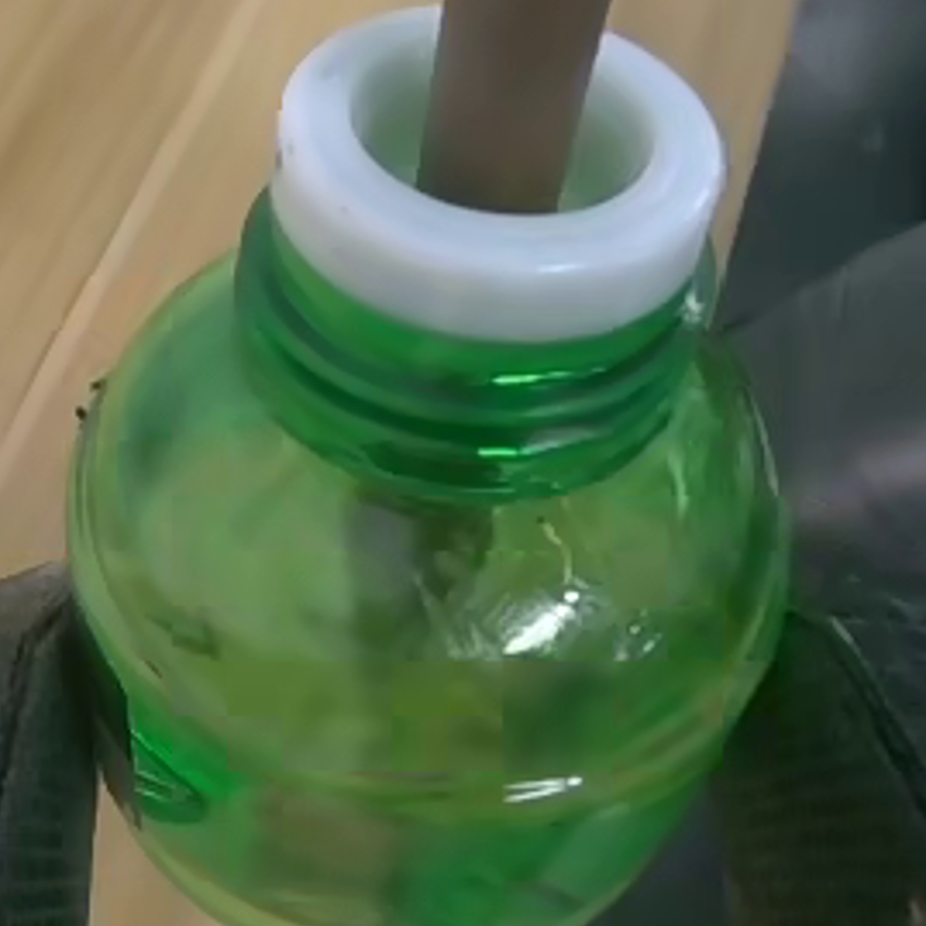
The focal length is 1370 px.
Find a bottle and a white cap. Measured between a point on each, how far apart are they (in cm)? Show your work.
Bottle: at (432, 528), depth ≈ 7.2 cm
White cap: at (476, 273), depth ≈ 6.1 cm
Difference in the image plane ≈ 1.2 cm
Depth difference = 7.2 − 6.1 = 1.1 cm
Straight-line distance = √(difference in the image plane² + depth difference²) = √(1.2² + 1.1²) = 1.6 cm
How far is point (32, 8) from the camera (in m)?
0.27
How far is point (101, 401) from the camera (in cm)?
8.5
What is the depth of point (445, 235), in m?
0.06
